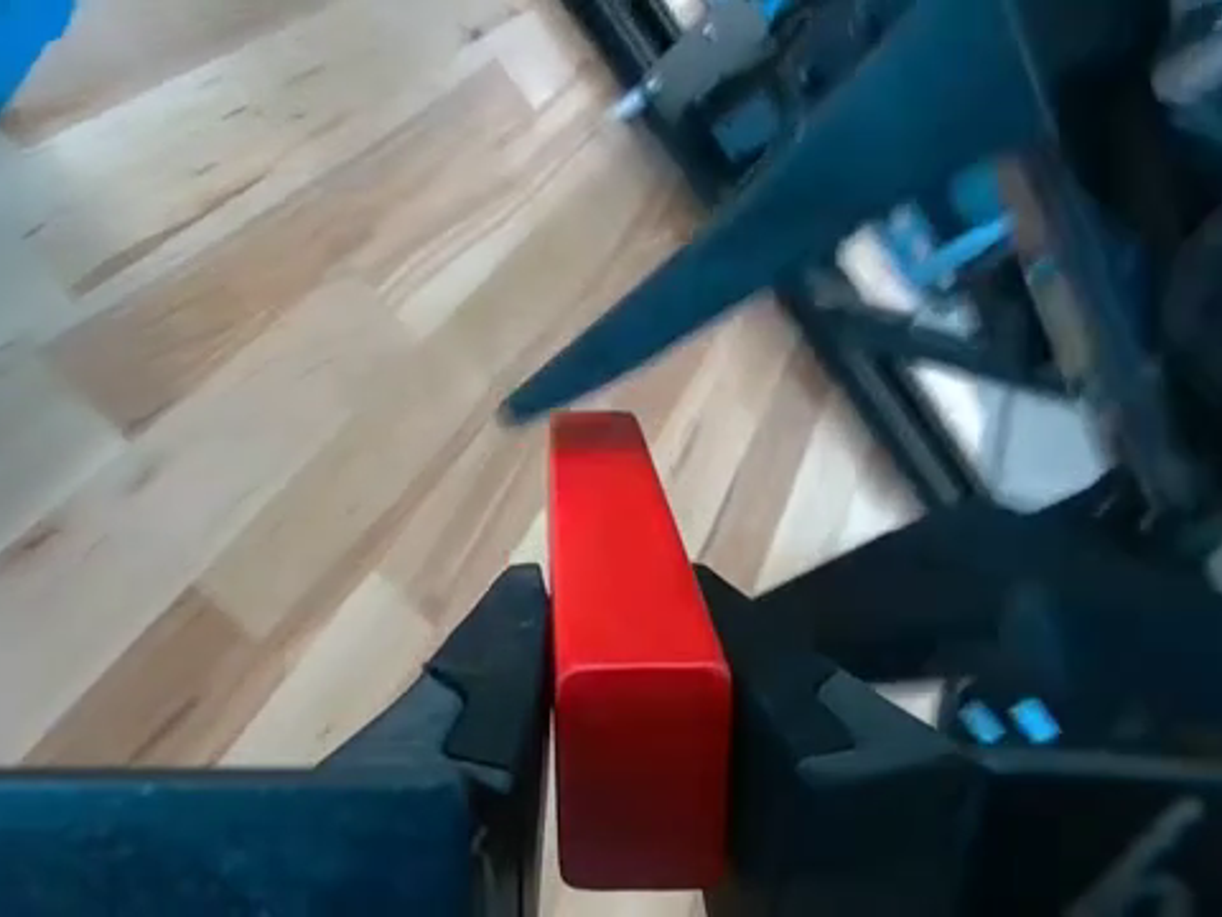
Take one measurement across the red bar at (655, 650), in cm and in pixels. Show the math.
True size ≈ 1.6 cm
Opposite edges: (550, 653), (721, 649)
Apparent size = sqrt((721 - 550)^2 + (653 - 649)^2) = 171 px
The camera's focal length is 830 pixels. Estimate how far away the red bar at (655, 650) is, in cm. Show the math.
Distance = focal length * true size / apparent size = 830 * 1.6 / 171 = 7.8 cm
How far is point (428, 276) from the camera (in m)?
0.361
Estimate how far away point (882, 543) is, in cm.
13.9
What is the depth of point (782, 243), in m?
0.121
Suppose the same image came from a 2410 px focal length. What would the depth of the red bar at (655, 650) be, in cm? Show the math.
Distance = focal length * true size / apparent size = 2410 * 1.6 / 171 = 22.5 cm
